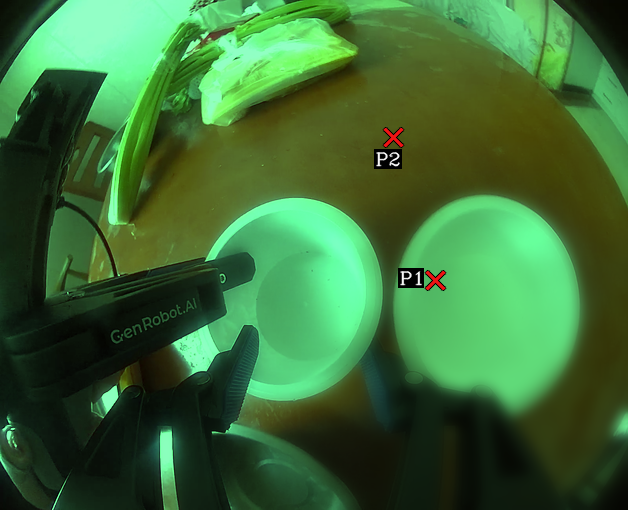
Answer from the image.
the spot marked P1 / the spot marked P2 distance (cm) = 13.0
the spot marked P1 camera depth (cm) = 13.4
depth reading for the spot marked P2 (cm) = 18.1
